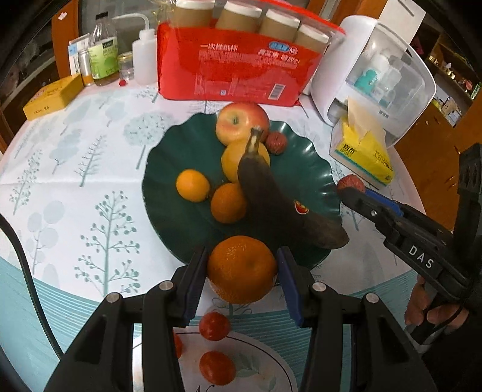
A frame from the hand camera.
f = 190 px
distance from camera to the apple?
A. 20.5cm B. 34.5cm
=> A
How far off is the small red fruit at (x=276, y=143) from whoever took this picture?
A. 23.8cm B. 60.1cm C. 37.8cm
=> A
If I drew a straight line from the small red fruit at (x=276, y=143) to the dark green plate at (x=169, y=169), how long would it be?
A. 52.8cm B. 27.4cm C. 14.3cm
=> C
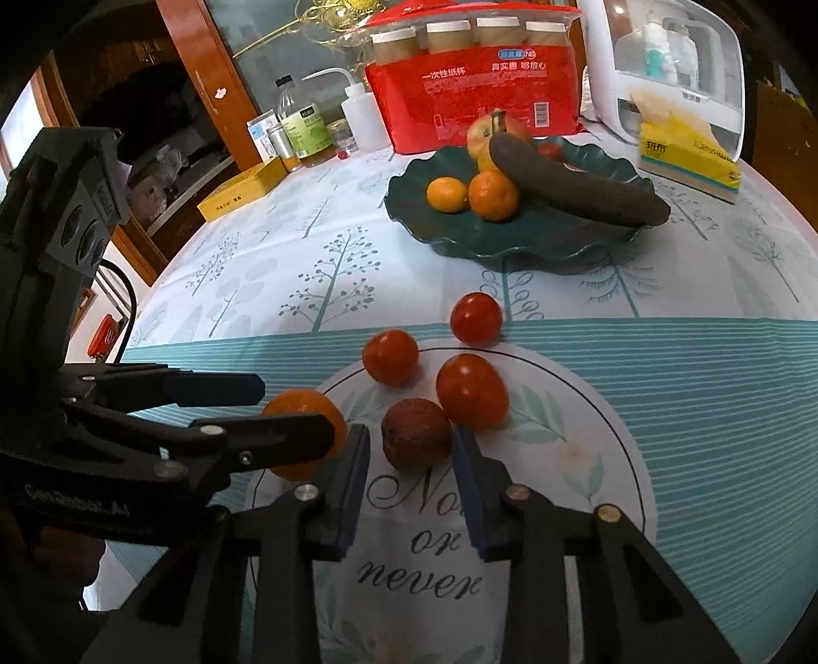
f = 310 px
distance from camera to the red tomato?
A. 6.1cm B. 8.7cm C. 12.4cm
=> C
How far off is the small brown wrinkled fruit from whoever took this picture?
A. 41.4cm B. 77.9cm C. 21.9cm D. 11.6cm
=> D
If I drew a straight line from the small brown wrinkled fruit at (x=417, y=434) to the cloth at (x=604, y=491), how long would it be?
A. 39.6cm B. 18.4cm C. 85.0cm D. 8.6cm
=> D
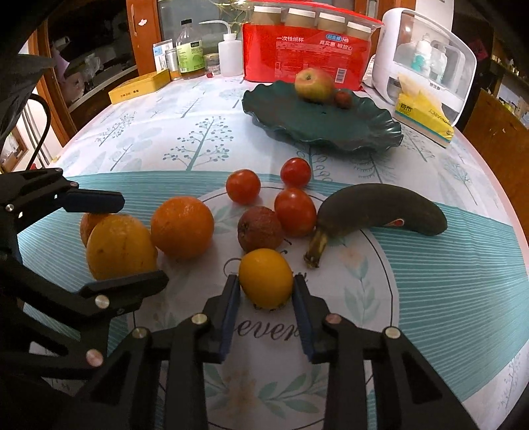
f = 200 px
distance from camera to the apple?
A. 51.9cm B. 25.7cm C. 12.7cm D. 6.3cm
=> B
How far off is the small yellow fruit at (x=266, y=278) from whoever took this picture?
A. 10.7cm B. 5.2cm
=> A
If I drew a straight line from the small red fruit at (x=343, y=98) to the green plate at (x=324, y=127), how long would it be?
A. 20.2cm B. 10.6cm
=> B
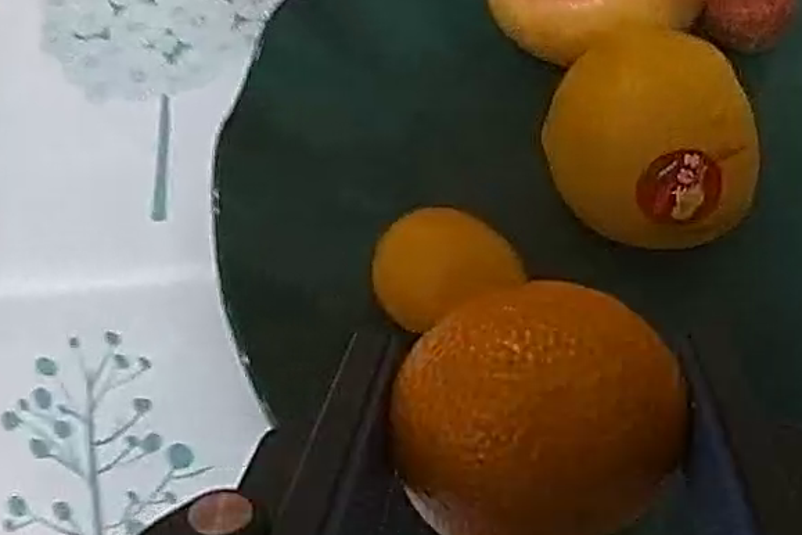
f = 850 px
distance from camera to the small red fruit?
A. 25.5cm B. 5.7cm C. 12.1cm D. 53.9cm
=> A
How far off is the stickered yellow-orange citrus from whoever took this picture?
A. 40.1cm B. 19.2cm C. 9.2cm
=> B
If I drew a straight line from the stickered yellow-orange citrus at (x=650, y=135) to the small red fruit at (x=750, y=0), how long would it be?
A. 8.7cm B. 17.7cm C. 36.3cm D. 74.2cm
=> A
